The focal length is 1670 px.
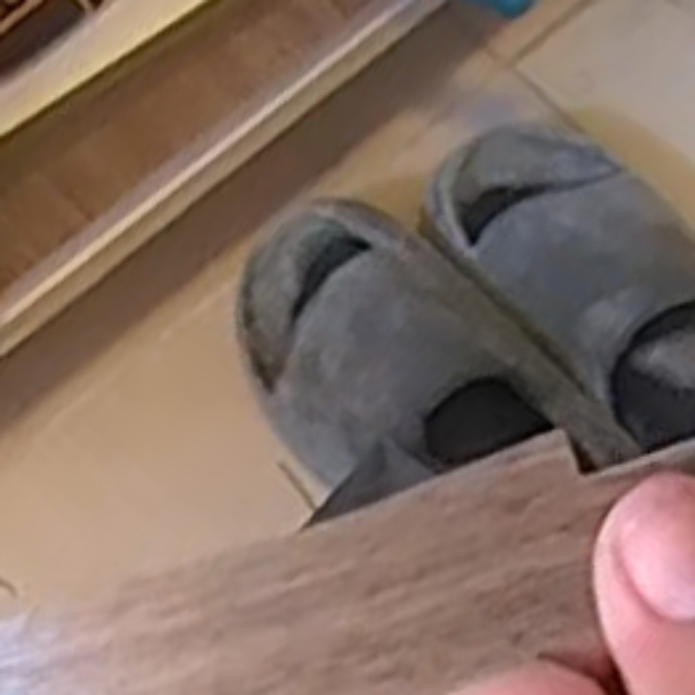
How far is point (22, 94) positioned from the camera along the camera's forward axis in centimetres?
68.6

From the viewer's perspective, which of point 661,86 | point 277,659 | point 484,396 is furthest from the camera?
point 661,86

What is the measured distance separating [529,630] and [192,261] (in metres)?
0.64

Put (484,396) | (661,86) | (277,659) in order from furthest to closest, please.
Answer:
(661,86), (484,396), (277,659)

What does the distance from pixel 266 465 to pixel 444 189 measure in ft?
0.54

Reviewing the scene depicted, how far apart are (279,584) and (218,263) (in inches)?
25.09

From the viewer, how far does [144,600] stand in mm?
209

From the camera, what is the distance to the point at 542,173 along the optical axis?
81.6cm

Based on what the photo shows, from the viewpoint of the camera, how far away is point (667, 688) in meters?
0.21

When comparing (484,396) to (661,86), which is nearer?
(484,396)

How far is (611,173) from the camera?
0.80 metres

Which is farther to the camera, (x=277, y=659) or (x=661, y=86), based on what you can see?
(x=661, y=86)

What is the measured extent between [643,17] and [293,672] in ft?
2.35

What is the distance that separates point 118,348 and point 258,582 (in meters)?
0.63

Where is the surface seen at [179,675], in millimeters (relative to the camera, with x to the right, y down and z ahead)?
(-21, 40, 210)

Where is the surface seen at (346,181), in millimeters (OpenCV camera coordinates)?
(-1, -87, 870)

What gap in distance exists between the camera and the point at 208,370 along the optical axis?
33.01 inches

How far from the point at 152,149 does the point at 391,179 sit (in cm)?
19.1

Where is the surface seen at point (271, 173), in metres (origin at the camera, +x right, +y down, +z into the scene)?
(-0.039, -0.090, 0.860)

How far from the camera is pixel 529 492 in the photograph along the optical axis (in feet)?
0.71

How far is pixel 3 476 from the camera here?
818 mm

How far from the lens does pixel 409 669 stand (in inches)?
8.35
